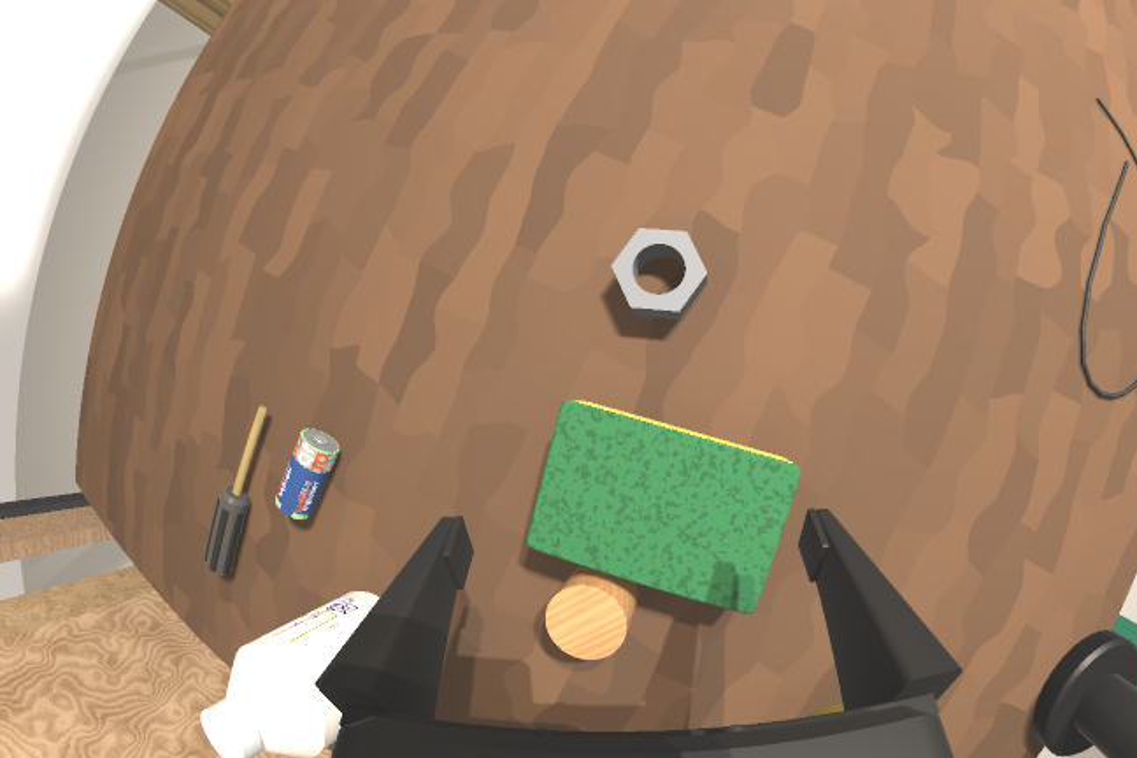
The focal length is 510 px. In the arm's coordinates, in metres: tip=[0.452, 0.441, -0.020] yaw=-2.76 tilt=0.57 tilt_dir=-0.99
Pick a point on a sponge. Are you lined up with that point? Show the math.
Sponge: at (662, 506)
Going straight down, the gripper lands at: (653, 499)
Offset right in the picture ≈ 0.003 m
Offset up in the picture ≈ -0.002 m
Picture right, in the arm's axes = (cos(yaw), sin(yaw)) = (cos(-2.76), sin(-2.76)) = (-0.928, -0.372)
Picture up, in the arm's axes = (-sin(yaw), cos(yaw)) = (0.372, -0.928)
Move = offset right × picture right + offset up × picture up = 0.003 × (-0.928, -0.372) + (-0.002) × (0.372, -0.928) = (-0.004, 0.001) m
New position = tip + move = (0.452, 0.441) + (-0.004, 0.001) = (0.448, 0.442) m
Distance to move = √((-0.004)² + 0.001²) = 0.004 m
Lined up (within 0.02 m)? 0.004 < 0.02, so yes
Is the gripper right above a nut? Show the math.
Nut: at (651, 250)
Going straight down, the gripper lands at: (653, 499)
Offset right in the picture ≈ 0.000 m
Offset up in the picture ≈ 0.113 m
Picture right, in the arm's axes = (cos(yaw), sin(yaw)) = (cos(-2.76), sin(-2.76)) = (-0.928, -0.372)
Picture up, in the arm's axes = (-sin(yaw), cos(yaw)) = (0.372, -0.928)
Move = offset right × picture right + offset up × picture up = 0.000 × (-0.928, -0.372) + 0.113 × (0.372, -0.928) = (0.042, -0.105) m
New position = tip + move = (0.452, 0.441) + (0.042, -0.105) = (0.494, 0.336) m
Distance to move = √(0.042² + (-0.105)²) = 0.113 m
Lined up (within 0.02 m)? 0.113 ≥ 0.02, so no
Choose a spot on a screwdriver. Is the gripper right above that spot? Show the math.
Screwdriver: at (232, 511)
Going straight down, the gripper lands at: (653, 499)
Offset right in the picture ≈ -0.284 m
Offset up in the picture ≈ -0.022 m
Picture right, in the arm's axes = (cos(yaw), sin(yaw)) = (cos(-2.76), sin(-2.76)) = (-0.928, -0.372)
Picture up, in the arm's axes = (-sin(yaw), cos(yaw)) = (0.372, -0.928)
Move = offset right × picture right + offset up × picture up = -0.284 × (-0.928, -0.372) + (-0.022) × (0.372, -0.928) = (0.255, 0.126) m
New position = tip + move = (0.452, 0.441) + (0.255, 0.126) = (0.707, 0.567) m
Distance to move = √(0.255² + 0.126²) = 0.284 m
Lined up (within 0.02 m)? 0.284 ≥ 0.02, so no
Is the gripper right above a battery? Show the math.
Battery: at (306, 474)
Going straight down, the gripper lands at: (653, 499)
Offset right in the picture ≈ -0.199 m
Offset up in the picture ≈ 0.007 m
Picture right, in the arm's axes = (cos(yaw), sin(yaw)) = (cos(-2.76), sin(-2.76)) = (-0.928, -0.372)
Picture up, in the arm's axes = (-sin(yaw), cos(yaw)) = (0.372, -0.928)
Move = offset right × picture right + offset up × picture up = -0.199 × (-0.928, -0.372) + 0.007 × (0.372, -0.928) = (0.187, 0.068) m
New position = tip + move = (0.452, 0.441) + (0.187, 0.068) = (0.639, 0.509) m
Distance to move = √(0.187² + 0.068²) = 0.199 m
Lined up (within 0.02 m)? 0.199 ≥ 0.02, so no
